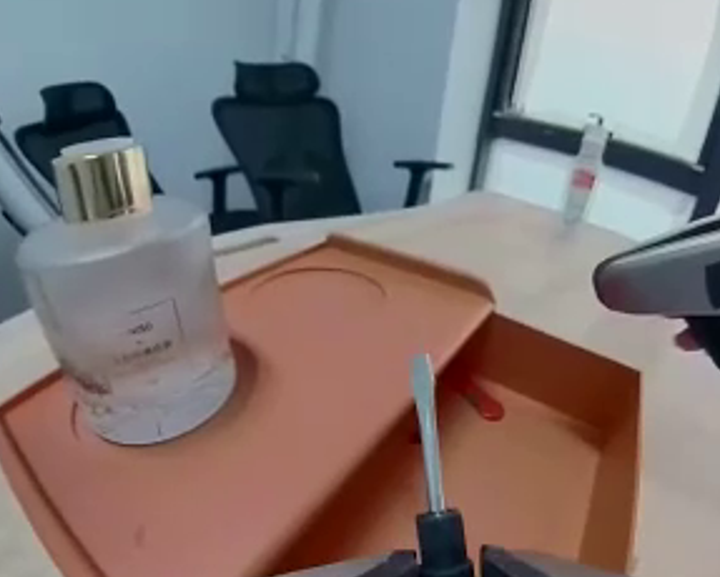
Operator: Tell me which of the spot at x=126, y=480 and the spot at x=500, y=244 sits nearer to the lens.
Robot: The spot at x=126, y=480
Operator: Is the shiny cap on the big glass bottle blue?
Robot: No, it's gold.
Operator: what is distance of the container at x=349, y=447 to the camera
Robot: Approx. 130 millimeters
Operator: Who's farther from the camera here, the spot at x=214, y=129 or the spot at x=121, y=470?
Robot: The spot at x=214, y=129
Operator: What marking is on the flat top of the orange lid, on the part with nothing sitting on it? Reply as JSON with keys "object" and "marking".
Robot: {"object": "orange lid", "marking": "circular outline"}
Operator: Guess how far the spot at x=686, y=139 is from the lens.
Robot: Approx. 981 millimeters
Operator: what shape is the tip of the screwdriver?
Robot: It's a flat blade.
